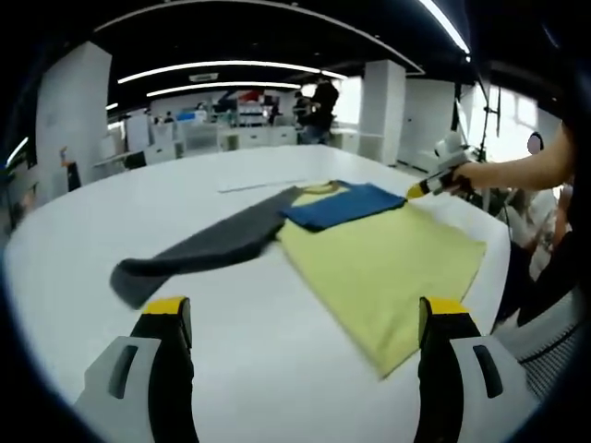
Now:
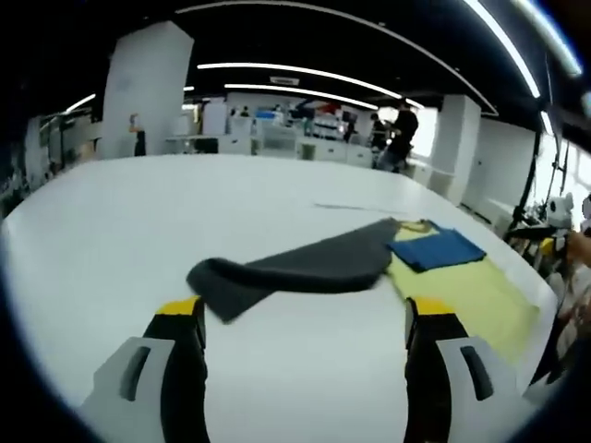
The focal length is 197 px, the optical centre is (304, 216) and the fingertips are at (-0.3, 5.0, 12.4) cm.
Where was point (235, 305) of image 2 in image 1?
[142, 294]
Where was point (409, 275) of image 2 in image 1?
[303, 236]
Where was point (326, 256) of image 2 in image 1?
[215, 235]
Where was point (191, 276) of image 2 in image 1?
[111, 279]
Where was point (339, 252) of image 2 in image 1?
[228, 229]
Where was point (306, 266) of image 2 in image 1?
[196, 248]
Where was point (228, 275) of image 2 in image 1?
[135, 271]
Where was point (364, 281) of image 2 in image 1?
[248, 250]
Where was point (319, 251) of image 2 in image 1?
[210, 232]
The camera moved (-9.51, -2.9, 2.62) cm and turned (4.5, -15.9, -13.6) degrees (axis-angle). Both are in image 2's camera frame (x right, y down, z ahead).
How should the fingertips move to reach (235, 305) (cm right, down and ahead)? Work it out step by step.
Match in image 1: (142, 294)
Lens distortion: large, but it has little effect on this depth
Without the rotation = (142, 294) rotated by (-4.5, 15.9, 13.6) degrees = (203, 268)
Parallax in y = 268 - 305 = -37 px
Pixels from centre = 268 - 216 = 52 px
Depth = (focal length × move down - pixels from centre × move ahead) / parallax = (197 × (-2.9) - 52 × 2.62) / (-37) = (-571.3 - 136.24) / (-37) = -707.54 / (-37) = 19.1 cm
Right of the camera ≈ -7.5 cm
Down from the camera ≈ 9.8 cm
From the fingertips = (right, down, depth) - fingertips = (-7.5, 9.8, 19.1) - (-0.3, 5.0, 12.4) = (-7.2, 4.8, 6.7) cm
Between the fingers? no
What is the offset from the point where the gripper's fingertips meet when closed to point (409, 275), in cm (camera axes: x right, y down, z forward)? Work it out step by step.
Match in image 1: (303, 236)
Lens distortion: too large to triangulate
Depth by eye ≈ 26.8 cm
Right of the camera ≈ 16.6 cm
Down from the camera ≈ 9.3 cm
From the fingertips = (right, down, depth) - fingertips = (16.6, 9.3, 26.8) - (-0.3, 5.0, 12.4) = (16.9, 4.3, 14.4) cm
Between the fingers? no
